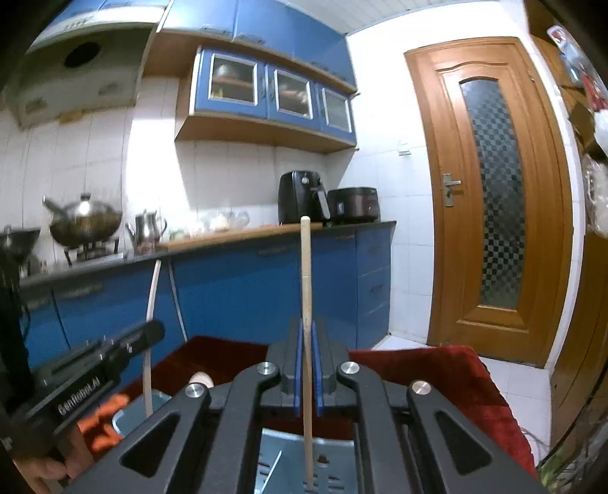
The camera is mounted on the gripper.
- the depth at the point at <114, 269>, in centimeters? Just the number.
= 45.7
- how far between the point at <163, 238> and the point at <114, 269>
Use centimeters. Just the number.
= 53.2
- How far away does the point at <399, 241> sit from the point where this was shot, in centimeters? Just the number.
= 135.4
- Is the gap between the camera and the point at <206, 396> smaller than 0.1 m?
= Yes.
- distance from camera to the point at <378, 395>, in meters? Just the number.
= 0.065
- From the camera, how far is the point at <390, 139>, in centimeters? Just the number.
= 123.6
